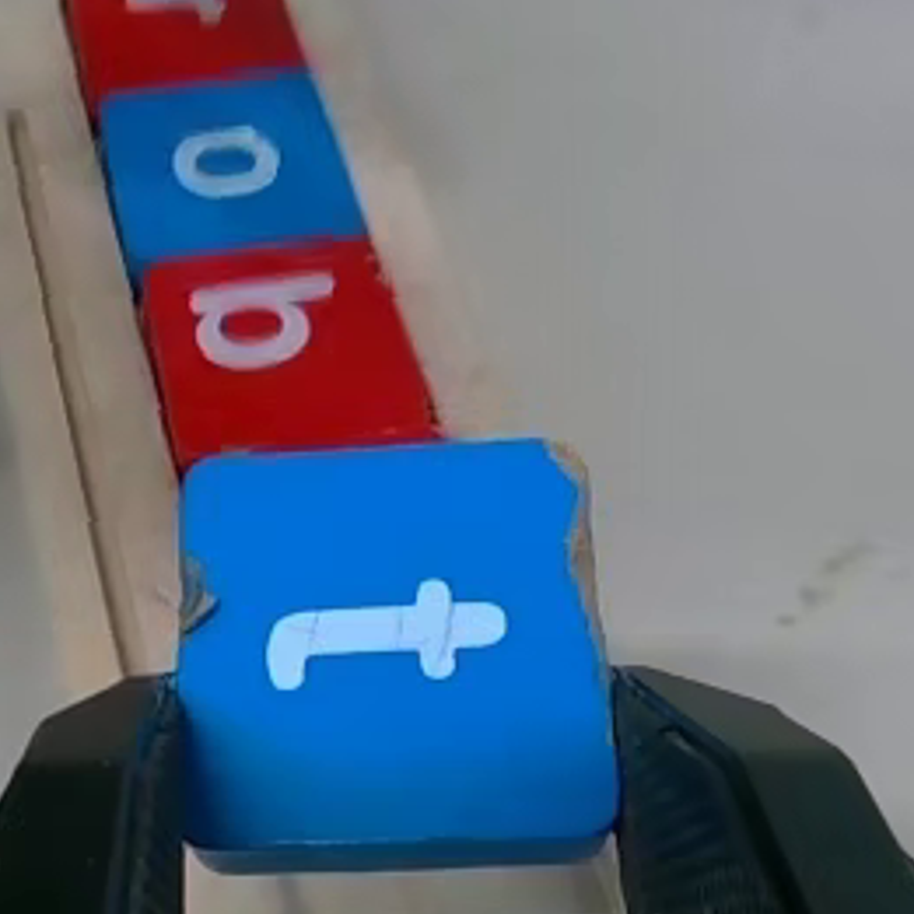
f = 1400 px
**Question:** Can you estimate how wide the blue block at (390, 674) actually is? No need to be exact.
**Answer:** 3 centimetres

